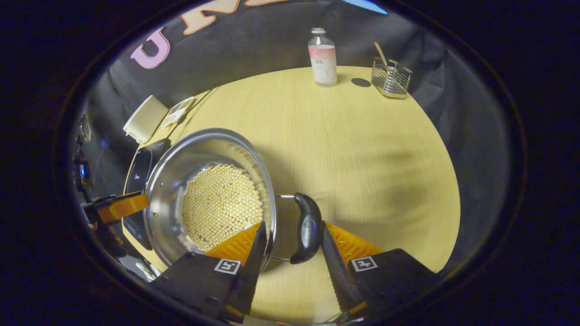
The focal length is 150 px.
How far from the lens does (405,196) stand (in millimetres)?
168

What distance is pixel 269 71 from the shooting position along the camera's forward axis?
0.43 metres

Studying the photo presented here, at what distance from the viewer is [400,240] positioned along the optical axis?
139mm

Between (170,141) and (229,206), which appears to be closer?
(229,206)

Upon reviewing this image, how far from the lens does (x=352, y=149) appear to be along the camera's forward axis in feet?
0.73

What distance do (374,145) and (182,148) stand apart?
13.29 inches

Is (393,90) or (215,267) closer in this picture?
(215,267)

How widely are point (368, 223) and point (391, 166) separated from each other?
0.11 meters

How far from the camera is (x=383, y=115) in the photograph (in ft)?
0.80

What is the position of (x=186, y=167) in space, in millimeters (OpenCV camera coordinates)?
(-208, 2, 238)

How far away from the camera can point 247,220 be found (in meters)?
0.20

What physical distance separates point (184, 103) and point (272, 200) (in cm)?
63.1

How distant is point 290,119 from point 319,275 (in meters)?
0.31

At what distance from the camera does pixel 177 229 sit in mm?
199

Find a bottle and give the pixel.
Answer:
(322, 57)

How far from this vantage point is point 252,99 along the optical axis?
1.159 ft

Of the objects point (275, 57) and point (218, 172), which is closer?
point (218, 172)

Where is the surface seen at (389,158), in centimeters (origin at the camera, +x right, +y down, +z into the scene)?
(16.5, -1.5, 20.1)
